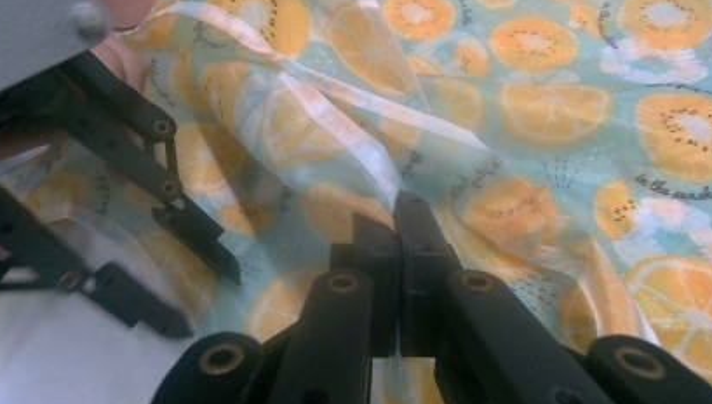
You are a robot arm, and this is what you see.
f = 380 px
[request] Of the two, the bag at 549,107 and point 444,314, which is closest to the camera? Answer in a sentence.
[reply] Point 444,314 is nearer the lens.
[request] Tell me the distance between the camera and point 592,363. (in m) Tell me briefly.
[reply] Looks like 0.057 m.
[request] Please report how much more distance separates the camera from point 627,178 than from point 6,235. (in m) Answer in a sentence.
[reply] Depth difference is 0.051 m.
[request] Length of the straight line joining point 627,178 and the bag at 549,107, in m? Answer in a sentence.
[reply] I'd say 0.046 m.
